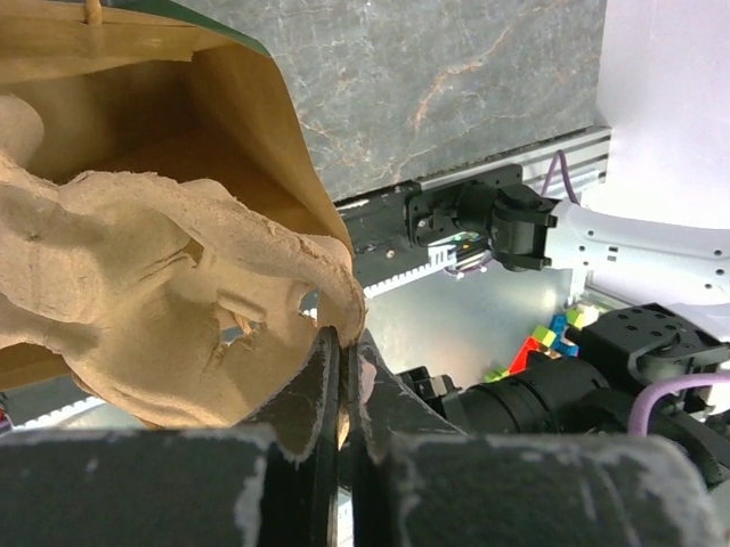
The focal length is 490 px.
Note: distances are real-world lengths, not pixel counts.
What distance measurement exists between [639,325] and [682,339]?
0.99 inches

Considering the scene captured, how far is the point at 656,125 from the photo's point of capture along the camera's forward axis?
725mm

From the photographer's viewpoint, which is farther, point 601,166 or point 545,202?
point 601,166

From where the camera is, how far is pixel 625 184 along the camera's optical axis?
79.2cm

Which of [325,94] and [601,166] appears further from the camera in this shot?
[601,166]

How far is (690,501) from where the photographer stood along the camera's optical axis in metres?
0.03

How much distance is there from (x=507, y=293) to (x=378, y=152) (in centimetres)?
35.4

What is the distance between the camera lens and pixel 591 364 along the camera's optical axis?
0.31 meters

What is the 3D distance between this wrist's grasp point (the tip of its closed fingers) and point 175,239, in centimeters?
6.7

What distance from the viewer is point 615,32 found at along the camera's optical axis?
716 mm

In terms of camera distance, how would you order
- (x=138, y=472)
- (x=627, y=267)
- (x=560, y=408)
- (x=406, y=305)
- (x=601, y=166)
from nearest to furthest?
(x=138, y=472)
(x=560, y=408)
(x=627, y=267)
(x=406, y=305)
(x=601, y=166)

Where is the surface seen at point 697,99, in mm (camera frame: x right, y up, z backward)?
(446, 234, -670)

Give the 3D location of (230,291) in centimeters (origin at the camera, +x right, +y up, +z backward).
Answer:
(-4.8, -0.6, -17.5)

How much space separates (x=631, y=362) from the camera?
0.952 feet

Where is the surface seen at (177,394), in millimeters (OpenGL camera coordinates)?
(-65, -42, -169)

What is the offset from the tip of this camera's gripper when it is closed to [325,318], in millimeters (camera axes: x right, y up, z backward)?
(-6, 5, -2)

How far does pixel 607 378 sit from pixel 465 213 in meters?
0.36

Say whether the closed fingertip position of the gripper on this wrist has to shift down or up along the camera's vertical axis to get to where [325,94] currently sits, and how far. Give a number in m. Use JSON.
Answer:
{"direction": "up", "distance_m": 0.204}

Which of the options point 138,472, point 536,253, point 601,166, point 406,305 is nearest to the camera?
point 138,472

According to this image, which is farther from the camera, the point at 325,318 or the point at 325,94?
the point at 325,94

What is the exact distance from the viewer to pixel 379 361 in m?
0.11

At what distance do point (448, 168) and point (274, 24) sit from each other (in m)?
0.28

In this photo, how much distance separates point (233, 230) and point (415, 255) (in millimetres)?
516

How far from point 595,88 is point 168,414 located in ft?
2.53

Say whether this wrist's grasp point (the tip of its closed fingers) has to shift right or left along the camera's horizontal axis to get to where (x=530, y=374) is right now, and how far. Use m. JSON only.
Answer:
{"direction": "right", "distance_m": 0.104}

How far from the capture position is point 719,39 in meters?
0.63

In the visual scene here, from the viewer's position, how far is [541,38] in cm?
64.3
